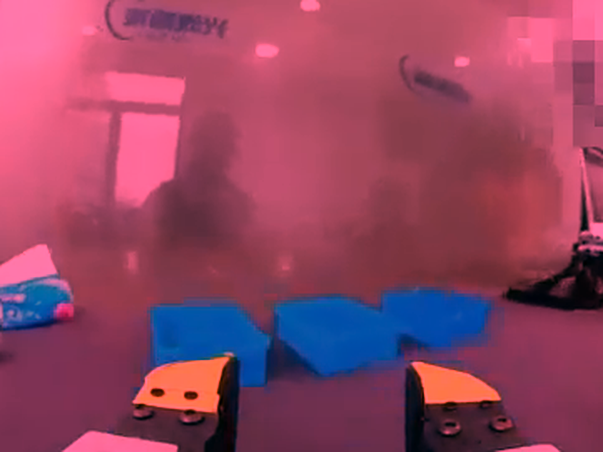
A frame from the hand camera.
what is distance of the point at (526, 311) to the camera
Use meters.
About 0.609 metres
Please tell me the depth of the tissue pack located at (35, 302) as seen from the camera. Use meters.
About 0.396 metres
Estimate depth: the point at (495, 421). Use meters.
About 0.063 metres
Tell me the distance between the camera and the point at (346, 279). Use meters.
About 0.709 metres
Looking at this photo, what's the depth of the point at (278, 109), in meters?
About 0.633 metres
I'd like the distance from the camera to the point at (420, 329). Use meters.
About 0.478 metres
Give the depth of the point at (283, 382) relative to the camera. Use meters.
About 0.361 metres
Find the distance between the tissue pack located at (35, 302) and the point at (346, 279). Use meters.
About 0.568 metres
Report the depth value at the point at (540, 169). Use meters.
About 0.971 metres
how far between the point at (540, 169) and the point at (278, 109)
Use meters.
About 0.899 metres
